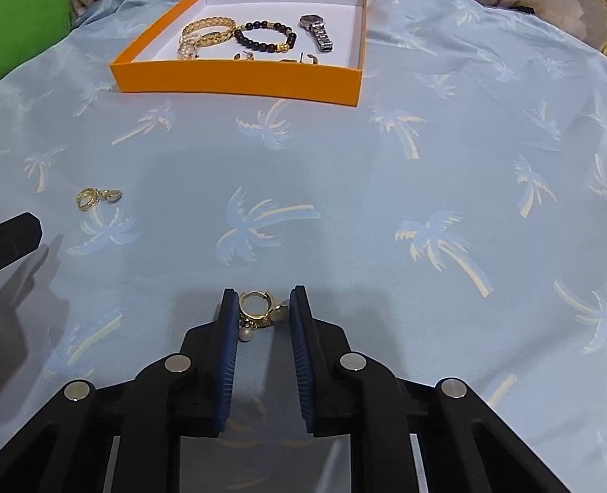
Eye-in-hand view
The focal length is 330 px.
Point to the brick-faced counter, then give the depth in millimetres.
not in frame

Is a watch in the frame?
yes

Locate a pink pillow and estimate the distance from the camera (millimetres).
not found

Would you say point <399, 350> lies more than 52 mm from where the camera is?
yes

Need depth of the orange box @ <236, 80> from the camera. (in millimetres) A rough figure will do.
approximately 217 mm

